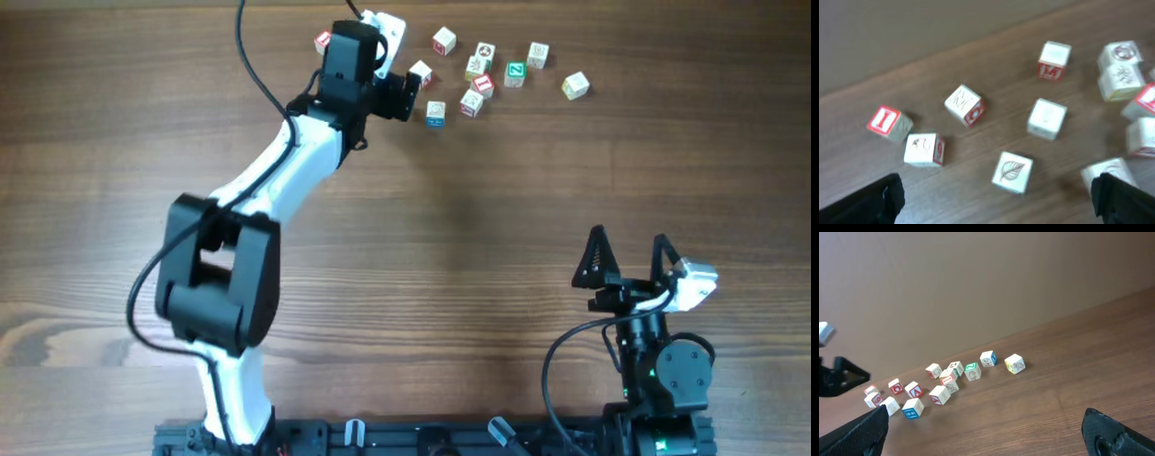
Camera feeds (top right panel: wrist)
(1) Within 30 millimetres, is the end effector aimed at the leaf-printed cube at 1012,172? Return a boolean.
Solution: False
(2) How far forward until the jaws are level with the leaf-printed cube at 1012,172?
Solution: Approximately 7.4 centimetres.
